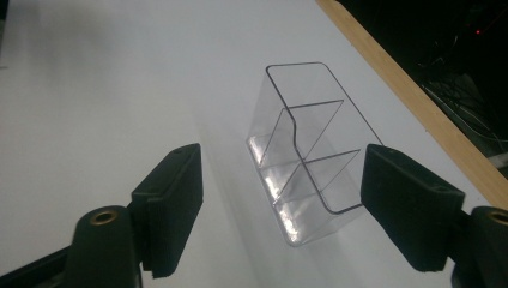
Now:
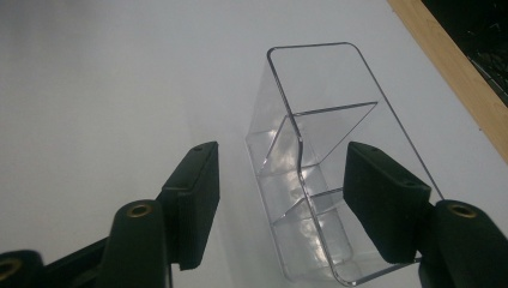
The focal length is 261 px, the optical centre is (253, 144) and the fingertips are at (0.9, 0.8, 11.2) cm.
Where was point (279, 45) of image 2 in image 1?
[273, 63]
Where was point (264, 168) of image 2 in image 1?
[263, 162]
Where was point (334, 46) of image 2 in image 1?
[311, 64]
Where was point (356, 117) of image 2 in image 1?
[331, 110]
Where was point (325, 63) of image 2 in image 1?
[305, 76]
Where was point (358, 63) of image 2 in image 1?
[328, 74]
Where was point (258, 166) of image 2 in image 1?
[258, 162]
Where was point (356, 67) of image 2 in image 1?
[327, 77]
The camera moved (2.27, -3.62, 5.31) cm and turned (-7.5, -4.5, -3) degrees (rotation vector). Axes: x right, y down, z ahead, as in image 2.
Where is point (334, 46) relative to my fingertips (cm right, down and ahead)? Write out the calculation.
In image 1: (311, 64)
Lens distortion: small
Without the rotation = (311, 64) rotated by (7.5, 4.5, 3) degrees = (342, 27)
Shift in y = 27 − 46 = -19 px
Pixels from centre = 27 − 144 = -117 px
Depth = (focal length × move down − pixels from centre × move ahead) / shift = (261 × (-3.62) − (-117) × 5.31) / (-19) = (-944.82 − (-621.27)) / (-19) = -323.55 / (-19) = 17.0 cm
Right of the camera = (x − centre x) × depth / focal length = (334 − 253) × 17.0 / 261 = 5.3 cm
Down from the camera = (y − centre y) × depth / focal length = (46 − 144) × 17.0 / 261 = -6.4 cm
Offset = (right, down, depth) − fingertips = (5.3, -6.4, 17.0) − (0.9, 0.8, 11.2) = (4.4, -7.2, 5.8) cm
Is that point where the fingertips would close? no
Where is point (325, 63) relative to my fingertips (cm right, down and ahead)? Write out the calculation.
In image 1: (305, 76)
Lens distortion: small
Without the rotation = (305, 76) rotated by (7.5, 4.5, 3) degrees = (334, 40)
Shift in y = 40 − 63 = -23 px
Pixels from centre = 40 − 144 = -104 px
Depth = (focal length × move down − pixels from centre × move ahead) / shift = (261 × (-3.62) − (-104) × 5.31) / (-23) = (-944.82 − (-552.24)) / (-23) = -392.58 / (-23) = 17.1 cm
Right of the camera = (x − centre x) × depth / focal length = (325 − 253) × 17.1 / 261 = 4.7 cm
Down from the camera = (y − centre y) × depth / focal length = (63 − 144) × 17.1 / 261 = -5.3 cm
Offset = (right, down, depth) − fingertips = (4.7, -5.3, 17.1) − (0.9, 0.8, 11.2) = (3.8, -6.1, 5.9) cm
Is that point where the fingertips would close? no
